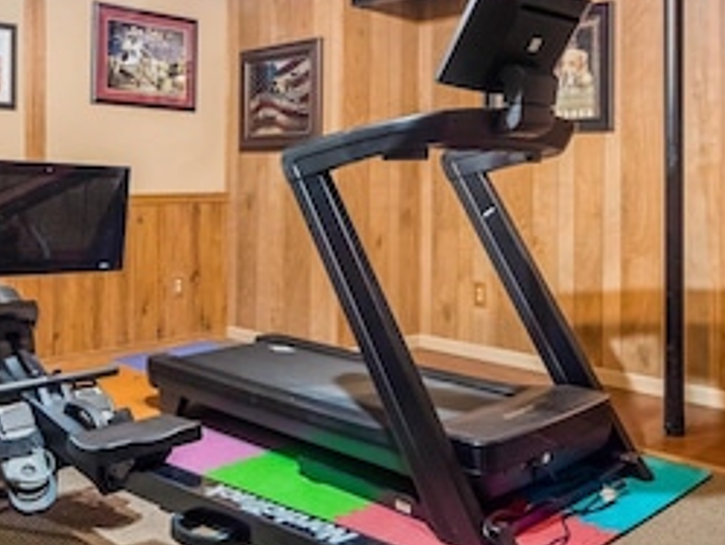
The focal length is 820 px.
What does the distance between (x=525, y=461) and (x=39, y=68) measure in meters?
3.59

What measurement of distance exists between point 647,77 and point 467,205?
4.99 ft

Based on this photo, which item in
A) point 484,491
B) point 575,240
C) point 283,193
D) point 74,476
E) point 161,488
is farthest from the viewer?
point 283,193

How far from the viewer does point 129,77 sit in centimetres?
501

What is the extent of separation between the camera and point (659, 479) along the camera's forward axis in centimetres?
294

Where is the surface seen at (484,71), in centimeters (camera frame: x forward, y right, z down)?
(223, 34, -57)

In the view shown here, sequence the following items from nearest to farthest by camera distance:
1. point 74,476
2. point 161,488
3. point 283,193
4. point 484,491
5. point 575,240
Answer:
point 161,488 < point 484,491 < point 74,476 < point 575,240 < point 283,193

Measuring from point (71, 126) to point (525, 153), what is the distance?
3.22 metres

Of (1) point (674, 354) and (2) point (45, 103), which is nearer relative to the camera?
(1) point (674, 354)

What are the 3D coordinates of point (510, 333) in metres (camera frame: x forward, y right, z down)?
(4.72, 0.86, 0.34)

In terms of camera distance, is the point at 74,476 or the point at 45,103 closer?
the point at 74,476

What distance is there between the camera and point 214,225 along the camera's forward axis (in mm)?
5522

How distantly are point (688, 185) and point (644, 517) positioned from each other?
1796 millimetres

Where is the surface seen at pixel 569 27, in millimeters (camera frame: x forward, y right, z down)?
(2310, 605, -717)

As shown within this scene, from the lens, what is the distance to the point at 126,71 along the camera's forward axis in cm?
500

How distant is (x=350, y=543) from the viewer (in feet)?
5.71

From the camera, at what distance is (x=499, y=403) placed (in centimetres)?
295

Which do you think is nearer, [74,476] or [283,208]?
[74,476]

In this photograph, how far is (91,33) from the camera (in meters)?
4.83

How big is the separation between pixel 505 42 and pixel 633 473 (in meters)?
1.61

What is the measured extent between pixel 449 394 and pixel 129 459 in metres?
1.40

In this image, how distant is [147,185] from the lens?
5.19 metres

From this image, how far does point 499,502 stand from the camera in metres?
2.60
